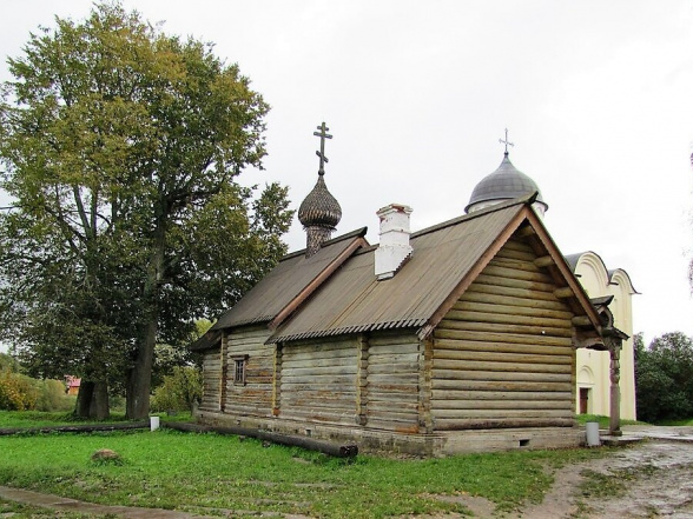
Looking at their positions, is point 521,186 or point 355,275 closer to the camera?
point 355,275

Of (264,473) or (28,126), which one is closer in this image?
(264,473)

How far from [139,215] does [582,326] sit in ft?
58.5

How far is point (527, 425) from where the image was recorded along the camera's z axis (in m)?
16.6

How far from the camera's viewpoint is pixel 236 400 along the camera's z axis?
2396 centimetres

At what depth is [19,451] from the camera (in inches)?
707

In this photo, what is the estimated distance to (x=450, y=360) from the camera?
51.1 feet

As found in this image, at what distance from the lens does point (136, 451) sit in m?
17.6

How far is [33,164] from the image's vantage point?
1035 inches

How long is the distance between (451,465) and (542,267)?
6293mm

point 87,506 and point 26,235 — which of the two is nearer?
point 87,506

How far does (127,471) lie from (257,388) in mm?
8933

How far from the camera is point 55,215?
27.7 m

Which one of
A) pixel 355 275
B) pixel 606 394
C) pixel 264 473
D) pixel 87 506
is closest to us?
pixel 87 506

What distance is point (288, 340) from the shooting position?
19.9 metres

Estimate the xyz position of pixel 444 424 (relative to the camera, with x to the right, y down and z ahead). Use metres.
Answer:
(2.18, 3.66, 15.16)

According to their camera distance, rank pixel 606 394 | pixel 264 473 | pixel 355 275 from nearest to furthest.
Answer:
pixel 264 473
pixel 355 275
pixel 606 394

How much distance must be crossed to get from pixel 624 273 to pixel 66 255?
31741 millimetres

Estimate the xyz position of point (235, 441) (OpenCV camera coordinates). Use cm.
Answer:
(-316, 519, 1943)

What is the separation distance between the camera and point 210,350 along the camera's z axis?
27.0 meters

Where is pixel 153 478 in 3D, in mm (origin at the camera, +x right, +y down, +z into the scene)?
(-3570, 4062, 12678)

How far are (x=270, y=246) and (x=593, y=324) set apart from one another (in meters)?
16.5

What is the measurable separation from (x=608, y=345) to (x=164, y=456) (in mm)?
11557
